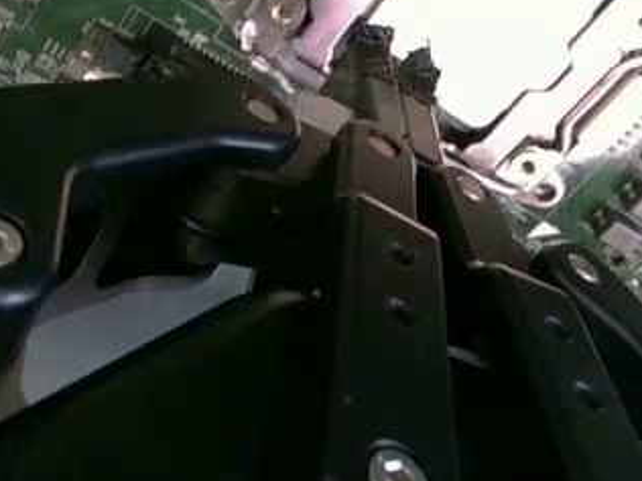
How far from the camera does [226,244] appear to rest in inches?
4.28

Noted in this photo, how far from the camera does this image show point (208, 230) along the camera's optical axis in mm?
107

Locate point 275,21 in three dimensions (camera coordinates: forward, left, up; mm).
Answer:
(172, 10, 48)

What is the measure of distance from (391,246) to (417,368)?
0.065 ft

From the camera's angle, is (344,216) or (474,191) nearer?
(344,216)

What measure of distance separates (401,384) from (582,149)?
13.8cm

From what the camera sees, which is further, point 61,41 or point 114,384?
point 61,41

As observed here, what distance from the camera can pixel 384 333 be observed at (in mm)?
80

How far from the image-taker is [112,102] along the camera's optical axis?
97 mm

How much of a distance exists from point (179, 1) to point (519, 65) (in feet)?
0.25

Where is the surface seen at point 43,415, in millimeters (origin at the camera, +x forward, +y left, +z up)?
(65, 22, -14)

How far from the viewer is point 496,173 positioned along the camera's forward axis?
7.67 inches

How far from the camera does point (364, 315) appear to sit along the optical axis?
81 mm

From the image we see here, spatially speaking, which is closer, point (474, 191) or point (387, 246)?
point (387, 246)

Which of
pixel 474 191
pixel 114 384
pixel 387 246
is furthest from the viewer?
pixel 474 191

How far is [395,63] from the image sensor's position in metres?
0.15

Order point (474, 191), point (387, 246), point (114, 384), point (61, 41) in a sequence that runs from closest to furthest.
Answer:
point (114, 384) → point (387, 246) → point (474, 191) → point (61, 41)

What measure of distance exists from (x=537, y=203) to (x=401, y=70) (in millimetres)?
70

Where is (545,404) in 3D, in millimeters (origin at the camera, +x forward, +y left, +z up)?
(82, -22, -16)

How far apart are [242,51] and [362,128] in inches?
2.72

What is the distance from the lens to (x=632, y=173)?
201 millimetres

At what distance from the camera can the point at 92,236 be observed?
95 mm

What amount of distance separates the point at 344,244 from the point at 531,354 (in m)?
0.02
